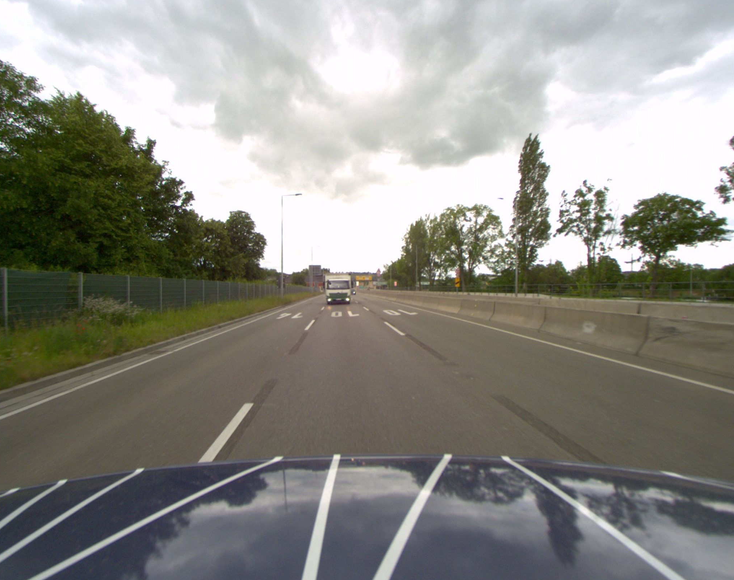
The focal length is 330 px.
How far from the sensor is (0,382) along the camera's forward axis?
4.87m

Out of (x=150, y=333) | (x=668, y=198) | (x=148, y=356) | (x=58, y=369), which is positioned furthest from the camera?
(x=668, y=198)

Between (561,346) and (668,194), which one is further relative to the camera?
(668,194)

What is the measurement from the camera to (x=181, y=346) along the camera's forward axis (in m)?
9.73

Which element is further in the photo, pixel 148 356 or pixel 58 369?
pixel 148 356

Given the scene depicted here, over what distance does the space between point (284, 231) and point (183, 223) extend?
995 cm

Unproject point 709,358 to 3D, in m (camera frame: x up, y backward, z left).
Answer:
(-1.12, -5.93, -5.53)

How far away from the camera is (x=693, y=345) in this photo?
20.4 ft

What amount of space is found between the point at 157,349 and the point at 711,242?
37319mm

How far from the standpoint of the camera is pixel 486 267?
2554 inches

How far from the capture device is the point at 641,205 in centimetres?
2965

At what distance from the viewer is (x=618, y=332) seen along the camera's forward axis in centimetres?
776

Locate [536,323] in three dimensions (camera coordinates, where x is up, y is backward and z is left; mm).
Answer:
(-1052, -10991, -5290)

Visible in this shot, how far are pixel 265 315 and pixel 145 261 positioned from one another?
28.8 ft

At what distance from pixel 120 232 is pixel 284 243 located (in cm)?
1636

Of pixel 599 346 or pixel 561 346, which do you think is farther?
pixel 561 346

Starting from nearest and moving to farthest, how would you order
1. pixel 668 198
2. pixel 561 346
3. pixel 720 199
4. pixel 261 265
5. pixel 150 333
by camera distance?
1. pixel 561 346
2. pixel 150 333
3. pixel 720 199
4. pixel 668 198
5. pixel 261 265

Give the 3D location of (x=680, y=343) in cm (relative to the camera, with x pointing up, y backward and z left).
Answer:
(-96, -643, -553)

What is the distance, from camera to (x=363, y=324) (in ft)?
49.1

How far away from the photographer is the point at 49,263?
1497 cm

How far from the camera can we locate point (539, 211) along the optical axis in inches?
1630

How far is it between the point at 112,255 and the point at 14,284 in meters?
11.1

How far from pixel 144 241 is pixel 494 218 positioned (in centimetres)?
5299
